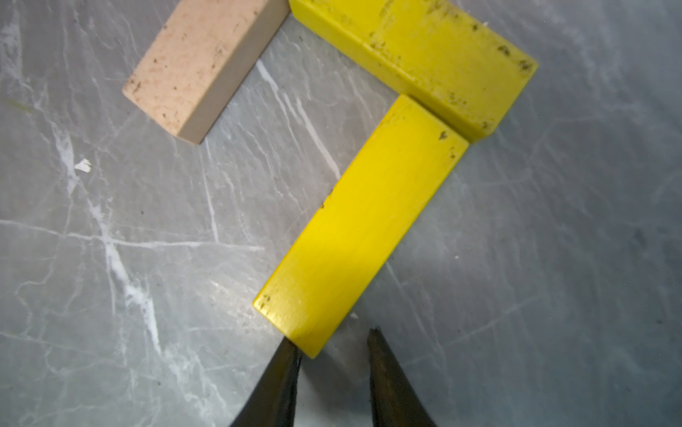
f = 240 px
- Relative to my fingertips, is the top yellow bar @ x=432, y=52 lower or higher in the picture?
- The top yellow bar @ x=432, y=52 is higher in the picture.
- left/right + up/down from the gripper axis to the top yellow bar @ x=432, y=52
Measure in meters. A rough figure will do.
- Move the gripper 0.03 meters right and 0.10 meters up.
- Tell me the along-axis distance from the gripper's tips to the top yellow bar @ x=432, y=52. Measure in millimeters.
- About 39 millimeters along the axis.
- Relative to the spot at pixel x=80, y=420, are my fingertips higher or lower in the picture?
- In the picture, the fingertips appear higher than the spot at pixel x=80, y=420.
